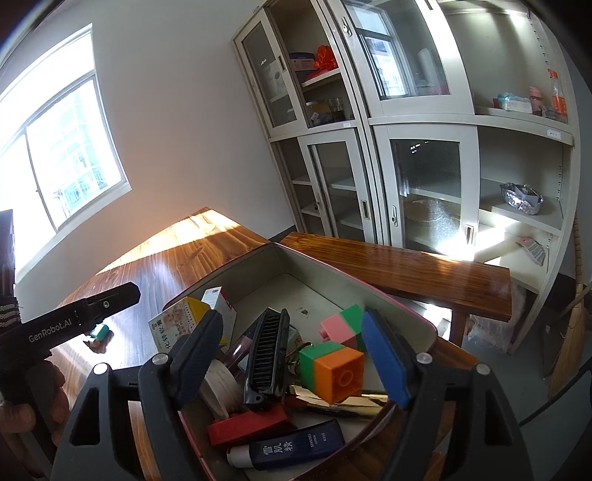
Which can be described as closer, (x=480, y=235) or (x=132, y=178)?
(x=480, y=235)

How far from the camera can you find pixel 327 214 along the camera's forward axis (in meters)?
1.394

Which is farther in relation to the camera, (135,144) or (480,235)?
(135,144)

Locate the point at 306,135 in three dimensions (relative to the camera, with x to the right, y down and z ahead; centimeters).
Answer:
(8.3, -63.7, 112.1)

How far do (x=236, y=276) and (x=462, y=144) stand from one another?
0.743m

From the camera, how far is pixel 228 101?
1.225 meters

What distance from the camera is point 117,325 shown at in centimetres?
34.1

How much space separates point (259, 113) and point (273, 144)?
0.816 ft

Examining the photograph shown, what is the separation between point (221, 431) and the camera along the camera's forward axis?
0.412 ft

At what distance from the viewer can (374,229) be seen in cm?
110.8

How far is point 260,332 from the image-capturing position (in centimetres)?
19.2

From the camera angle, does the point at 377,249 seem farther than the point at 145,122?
No

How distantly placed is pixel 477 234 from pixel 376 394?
81.5 cm

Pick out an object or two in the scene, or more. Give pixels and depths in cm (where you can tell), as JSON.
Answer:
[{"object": "green-and-orange block", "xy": [335, 370]}, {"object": "dark blue tube", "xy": [296, 448], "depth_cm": 11.3}, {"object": "wooden bench", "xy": [407, 266], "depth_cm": 70.8}, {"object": "black folding comb", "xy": [267, 355], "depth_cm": 16.8}]

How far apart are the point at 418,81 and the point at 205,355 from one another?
896 millimetres

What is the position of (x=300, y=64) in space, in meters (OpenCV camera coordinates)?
(0.060, -1.149, 1.039)

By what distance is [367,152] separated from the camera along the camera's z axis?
0.859m

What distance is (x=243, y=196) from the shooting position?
1488 mm
